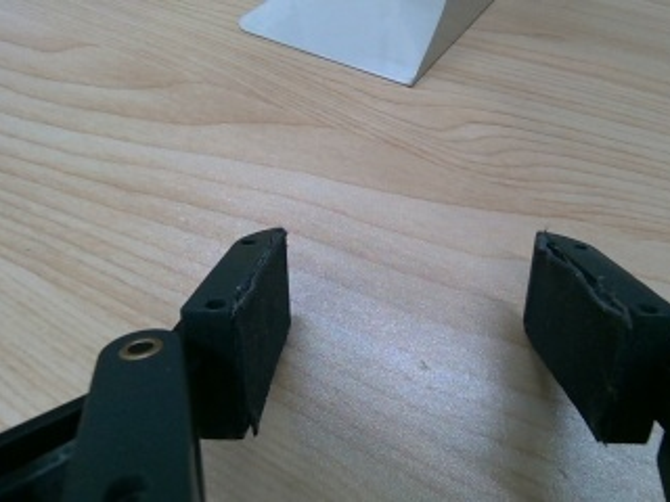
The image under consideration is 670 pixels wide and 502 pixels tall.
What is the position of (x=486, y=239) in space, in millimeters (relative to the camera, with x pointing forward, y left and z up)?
(118, -41, 3)

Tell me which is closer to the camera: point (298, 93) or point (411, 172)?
point (411, 172)

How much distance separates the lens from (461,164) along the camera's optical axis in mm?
136

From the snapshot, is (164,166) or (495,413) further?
(164,166)

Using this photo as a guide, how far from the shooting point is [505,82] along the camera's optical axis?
0.525ft

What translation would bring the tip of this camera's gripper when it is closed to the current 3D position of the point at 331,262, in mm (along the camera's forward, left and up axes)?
(6, 19, 4)

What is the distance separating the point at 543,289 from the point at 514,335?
0.024 m

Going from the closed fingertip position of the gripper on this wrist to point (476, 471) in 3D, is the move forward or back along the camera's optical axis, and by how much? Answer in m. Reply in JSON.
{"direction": "back", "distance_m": 0.026}

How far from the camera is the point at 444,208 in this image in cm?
12.6

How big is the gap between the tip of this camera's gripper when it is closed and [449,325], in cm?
1.5

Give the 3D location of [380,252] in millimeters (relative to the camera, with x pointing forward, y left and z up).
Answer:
(118, -12, 0)

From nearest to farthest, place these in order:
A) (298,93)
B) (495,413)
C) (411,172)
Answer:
1. (495,413)
2. (411,172)
3. (298,93)

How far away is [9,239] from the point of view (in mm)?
127

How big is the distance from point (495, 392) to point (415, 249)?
41 millimetres

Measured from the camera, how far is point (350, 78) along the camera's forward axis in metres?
0.165

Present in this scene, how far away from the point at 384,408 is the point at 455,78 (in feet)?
0.403

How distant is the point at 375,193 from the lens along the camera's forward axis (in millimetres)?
130

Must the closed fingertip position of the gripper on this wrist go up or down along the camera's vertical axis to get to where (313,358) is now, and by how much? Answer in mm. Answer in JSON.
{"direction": "down", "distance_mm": 17}

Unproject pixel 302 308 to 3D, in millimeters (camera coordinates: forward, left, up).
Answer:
(109, 7, -14)

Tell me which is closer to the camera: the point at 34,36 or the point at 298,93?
the point at 298,93

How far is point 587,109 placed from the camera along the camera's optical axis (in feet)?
0.489

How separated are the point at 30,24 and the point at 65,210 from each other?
0.116 metres

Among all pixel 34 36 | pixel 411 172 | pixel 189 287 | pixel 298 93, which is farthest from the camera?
pixel 34 36

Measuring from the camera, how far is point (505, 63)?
16.7cm

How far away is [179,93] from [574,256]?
142 mm

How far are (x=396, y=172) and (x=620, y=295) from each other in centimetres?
8.2

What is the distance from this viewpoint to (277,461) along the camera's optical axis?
0.089 meters
